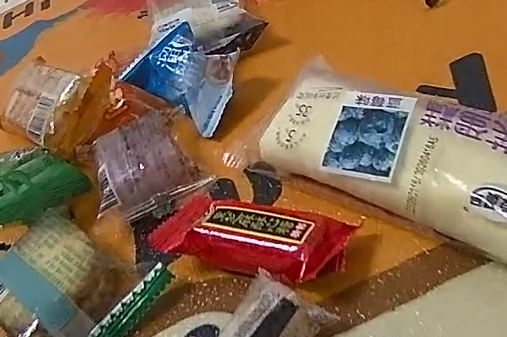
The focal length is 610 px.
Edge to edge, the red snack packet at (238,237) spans 24 mm.
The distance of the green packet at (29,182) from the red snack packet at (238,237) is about 103 mm.
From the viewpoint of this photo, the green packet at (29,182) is 251 mm away.
